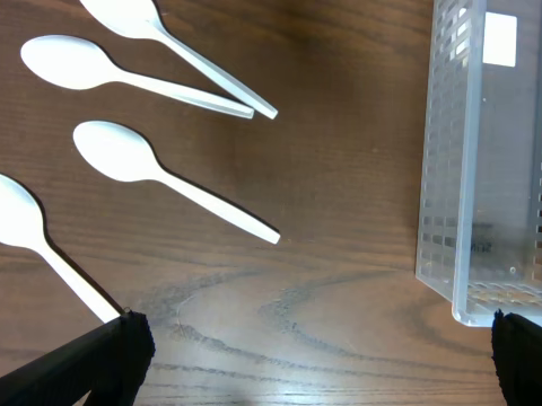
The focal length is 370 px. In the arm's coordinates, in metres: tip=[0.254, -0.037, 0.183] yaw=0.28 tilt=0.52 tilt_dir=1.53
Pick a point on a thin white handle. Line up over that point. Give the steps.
Thin white handle: at (210, 202)
Where the gripper would land: (272, 254)
Offset right in the picture ≈ -0.047 m
Offset up in the picture ≈ 0.040 m
Picture right, in the arm's axes = (cos(yaw), sin(yaw)) = (cos(0.28), sin(0.28)) = (0.961, 0.276)
Picture up, in the arm's axes = (-sin(yaw), cos(yaw)) = (-0.276, 0.961)
Move = offset right × picture right + offset up × picture up = -0.047 × (0.961, 0.276) + 0.040 × (-0.276, 0.961) = (-0.056, 0.025) m
New position = tip + move = (0.254, -0.037) + (-0.056, 0.025) = (0.198, -0.012) m
Length of the move = √((-0.056)² + 0.025²) = 0.061 m
Lined up to begin with (within 0.02 m)? 0.061 ≥ 0.02, so no
